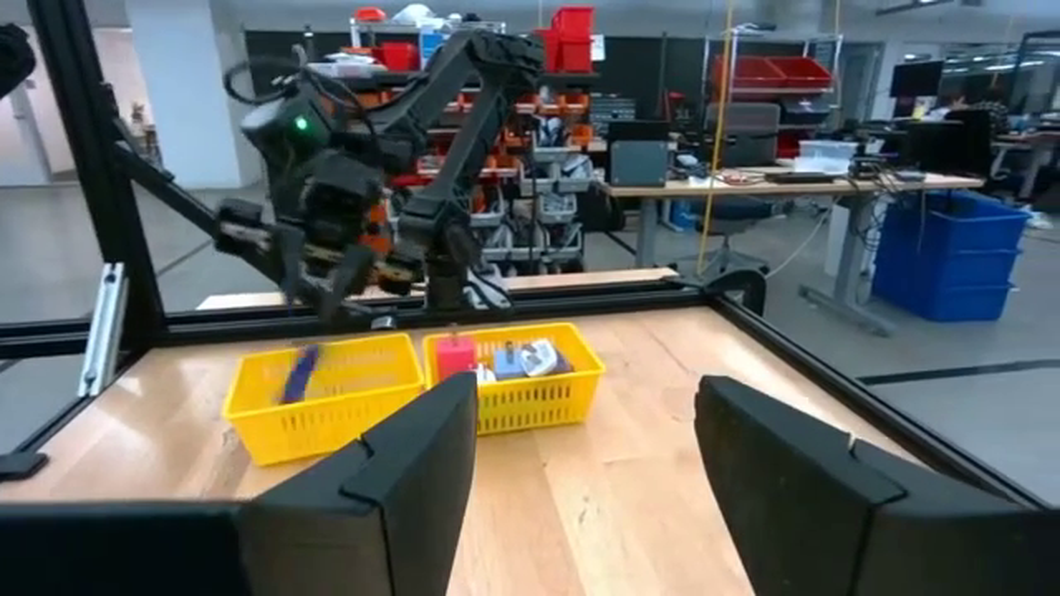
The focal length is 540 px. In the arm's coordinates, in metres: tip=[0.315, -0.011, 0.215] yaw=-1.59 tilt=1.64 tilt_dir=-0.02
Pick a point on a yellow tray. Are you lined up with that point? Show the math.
Yellow tray: at (524, 404)
Spot straight below the gripper: below the picture
Error right in the picture ≈ -0.024 m
Error up in the picture ≈ 0.311 m
Picture right, in the arm's axes = (cos(yaw), sin(yaw)) = (cos(-1.59), sin(-1.59)) = (-0.019, -1.000)
Picture up, in the arm's axes = (-sin(yaw), cos(yaw)) = (1.000, -0.019)
Move = error right * picture right + error up * picture up = -0.024 * (-0.019, -1.000) + 0.311 * (1.000, -0.019) = (0.311, 0.018) m
New position = tip + move = (0.315, -0.011) + (0.311, 0.018) = (0.626, 0.007) m
Distance to move = sqrt(0.311^2 + 0.018^2) = 0.312 m
Lined up (within 0.02 m)? 0.312 >= 0.02, so no
